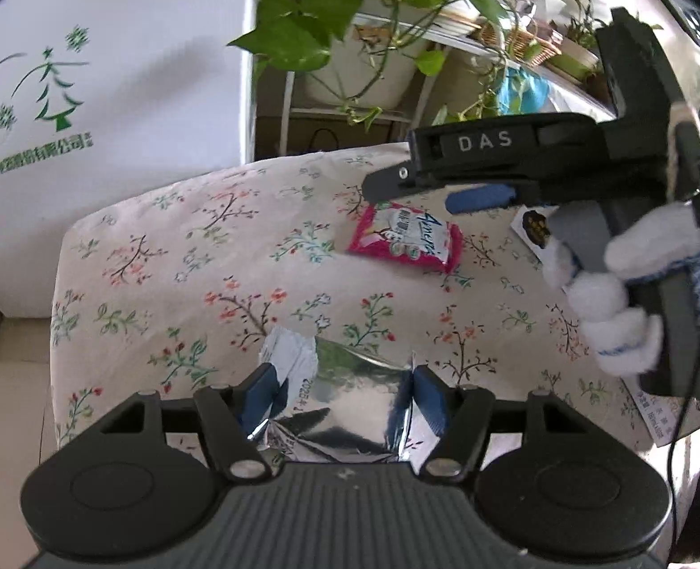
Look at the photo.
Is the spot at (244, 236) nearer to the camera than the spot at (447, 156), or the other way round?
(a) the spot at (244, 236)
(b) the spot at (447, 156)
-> (b) the spot at (447, 156)
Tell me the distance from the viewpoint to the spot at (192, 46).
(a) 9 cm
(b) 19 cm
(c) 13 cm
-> (b) 19 cm
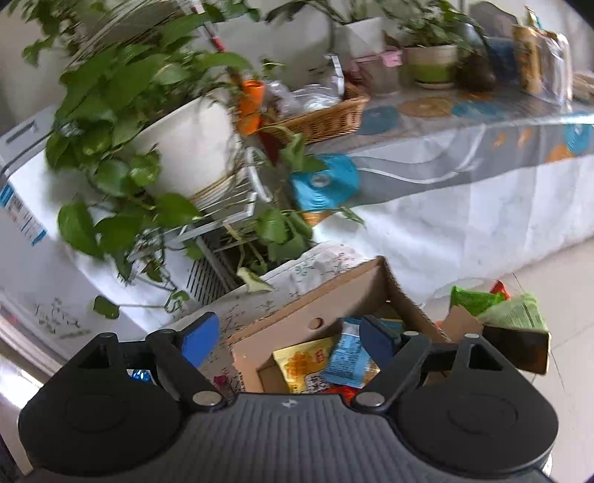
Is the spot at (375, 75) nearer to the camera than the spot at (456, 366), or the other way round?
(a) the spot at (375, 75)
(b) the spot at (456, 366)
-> (b) the spot at (456, 366)
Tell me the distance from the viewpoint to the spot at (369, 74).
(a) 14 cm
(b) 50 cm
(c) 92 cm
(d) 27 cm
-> (b) 50 cm
